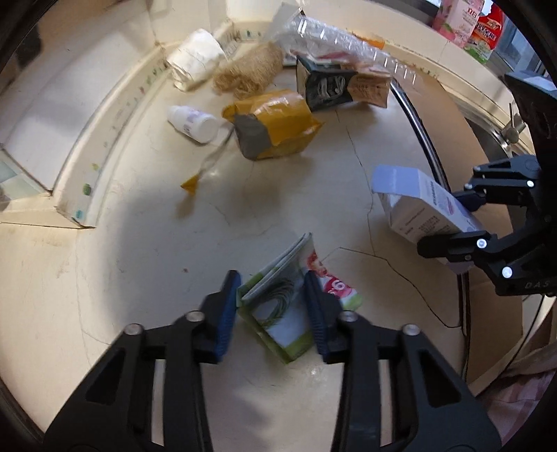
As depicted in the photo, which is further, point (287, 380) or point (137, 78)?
point (137, 78)

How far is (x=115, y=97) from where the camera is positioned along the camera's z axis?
6.42 inches

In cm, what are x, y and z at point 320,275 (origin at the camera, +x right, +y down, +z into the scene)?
(2.6, 3.3, 11.8)

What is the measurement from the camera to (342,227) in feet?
0.479

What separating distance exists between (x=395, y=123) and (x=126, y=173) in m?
0.280

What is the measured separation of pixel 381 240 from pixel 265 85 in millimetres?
167

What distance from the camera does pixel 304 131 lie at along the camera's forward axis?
0.137m

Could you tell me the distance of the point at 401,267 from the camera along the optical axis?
0.448 feet

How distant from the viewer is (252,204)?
0.149 m

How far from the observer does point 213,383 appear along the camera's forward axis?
10.2cm

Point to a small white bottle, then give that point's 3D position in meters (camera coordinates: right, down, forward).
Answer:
(190, 119), at (-0.069, -0.080, 0.151)

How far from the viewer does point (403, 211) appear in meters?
0.109

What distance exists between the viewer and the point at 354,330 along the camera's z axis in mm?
69

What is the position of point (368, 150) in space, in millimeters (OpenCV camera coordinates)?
(85, -61, 176)

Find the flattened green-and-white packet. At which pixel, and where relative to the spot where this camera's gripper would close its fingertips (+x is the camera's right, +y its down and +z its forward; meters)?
(278, 307), offset (0.002, 0.014, -0.021)

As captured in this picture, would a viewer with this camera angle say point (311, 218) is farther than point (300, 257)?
Yes

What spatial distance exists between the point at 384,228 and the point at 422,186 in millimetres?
55

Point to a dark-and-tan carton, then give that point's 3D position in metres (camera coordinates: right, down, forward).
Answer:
(343, 85), at (0.062, -0.121, 0.161)

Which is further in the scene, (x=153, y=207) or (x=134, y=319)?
(x=153, y=207)

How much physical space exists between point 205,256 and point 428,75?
52.4cm

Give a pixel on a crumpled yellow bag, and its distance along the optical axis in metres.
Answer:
(273, 123), 0.124 metres
